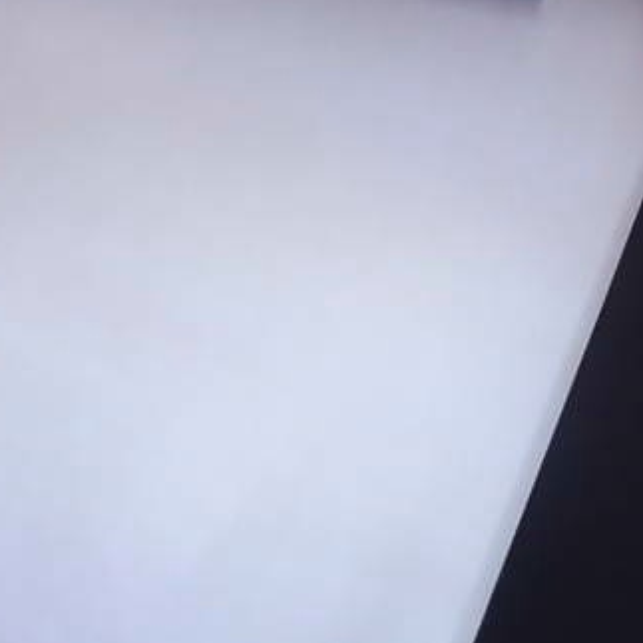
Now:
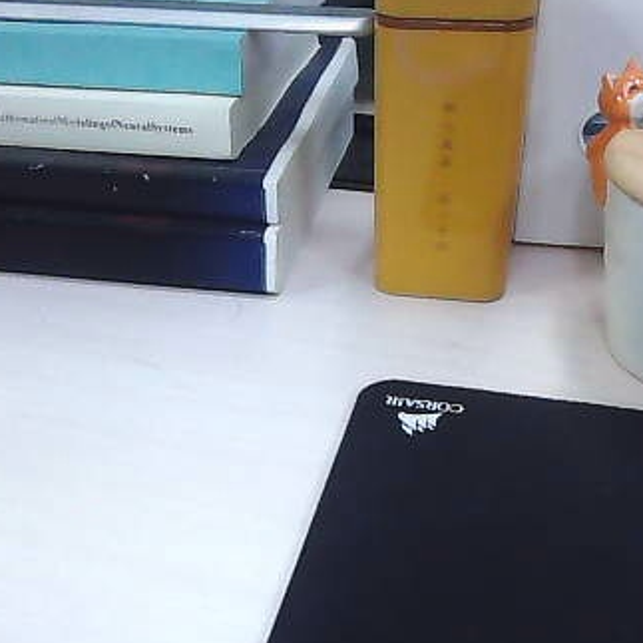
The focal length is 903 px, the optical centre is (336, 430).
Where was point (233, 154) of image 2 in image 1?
out of view
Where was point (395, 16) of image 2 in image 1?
out of view
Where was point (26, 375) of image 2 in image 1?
[250, 41]
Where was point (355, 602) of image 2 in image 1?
out of view
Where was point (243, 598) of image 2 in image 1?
[530, 357]
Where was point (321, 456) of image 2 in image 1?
[625, 195]
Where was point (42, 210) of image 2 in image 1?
out of view
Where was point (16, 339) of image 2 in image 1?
out of view
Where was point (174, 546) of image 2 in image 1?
[439, 279]
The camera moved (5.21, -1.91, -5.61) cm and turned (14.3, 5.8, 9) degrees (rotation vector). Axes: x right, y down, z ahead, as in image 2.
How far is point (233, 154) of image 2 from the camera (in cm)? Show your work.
In image 1: out of view, so can't triangulate
Depth by eye: about 40.1 cm
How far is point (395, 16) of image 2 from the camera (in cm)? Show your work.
In image 1: out of view, so can't triangulate
Depth by eye: about 34.1 cm
